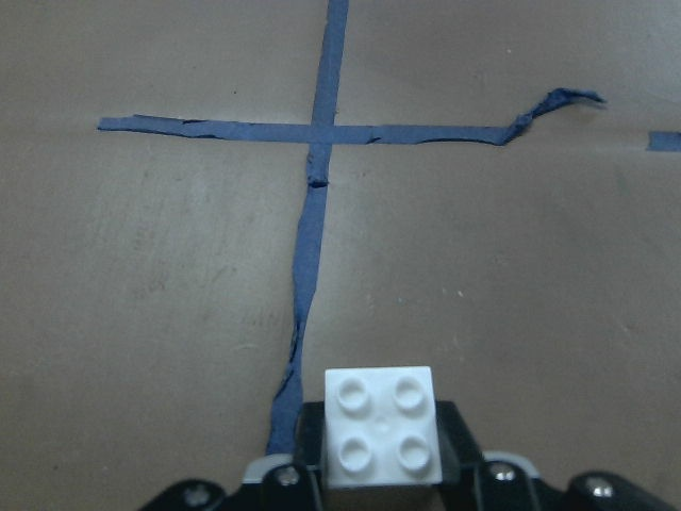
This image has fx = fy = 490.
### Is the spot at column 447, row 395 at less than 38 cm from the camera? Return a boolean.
True

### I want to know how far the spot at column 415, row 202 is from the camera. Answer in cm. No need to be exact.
Maybe 20 cm.

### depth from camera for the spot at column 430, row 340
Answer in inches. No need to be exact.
It's about 7 in away.

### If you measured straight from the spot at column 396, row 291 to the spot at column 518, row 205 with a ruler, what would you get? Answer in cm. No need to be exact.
About 6 cm apart.

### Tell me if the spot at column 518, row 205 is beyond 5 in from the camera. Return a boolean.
True

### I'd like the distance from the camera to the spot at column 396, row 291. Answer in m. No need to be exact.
It's roughly 0.18 m from the lens.

